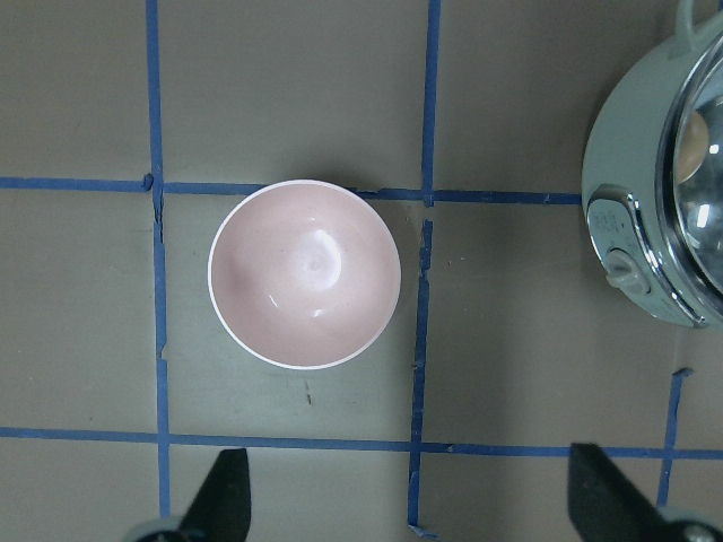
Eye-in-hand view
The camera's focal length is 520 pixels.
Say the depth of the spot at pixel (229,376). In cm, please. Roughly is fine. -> Approximately 49 cm.
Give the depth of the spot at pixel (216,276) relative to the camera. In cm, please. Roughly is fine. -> 41 cm or so.
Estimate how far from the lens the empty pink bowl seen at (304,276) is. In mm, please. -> About 468 mm.
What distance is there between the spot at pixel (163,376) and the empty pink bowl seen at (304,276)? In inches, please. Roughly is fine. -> I get 7 in.
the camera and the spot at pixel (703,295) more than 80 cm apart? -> No
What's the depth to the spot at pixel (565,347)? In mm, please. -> Roughly 481 mm.
